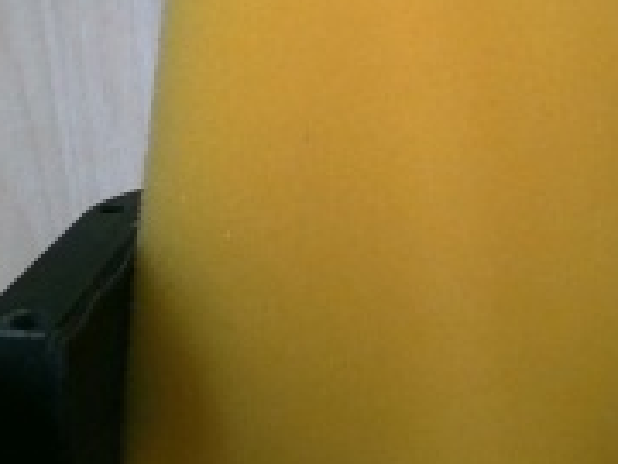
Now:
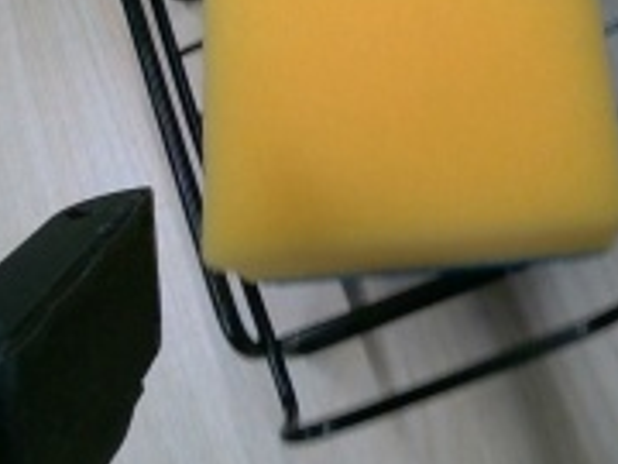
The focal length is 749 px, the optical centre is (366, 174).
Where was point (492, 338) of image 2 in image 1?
out of view
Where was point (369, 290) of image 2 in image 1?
out of view
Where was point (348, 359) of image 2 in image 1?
out of view
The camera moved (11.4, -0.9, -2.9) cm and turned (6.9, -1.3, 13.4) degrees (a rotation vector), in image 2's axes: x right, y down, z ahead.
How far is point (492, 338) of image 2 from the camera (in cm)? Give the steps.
In image 1: out of view, so can't triangulate
Depth ≈ 17.6 cm
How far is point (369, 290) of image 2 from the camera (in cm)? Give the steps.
In image 1: out of view, so can't triangulate
Depth ≈ 18.4 cm
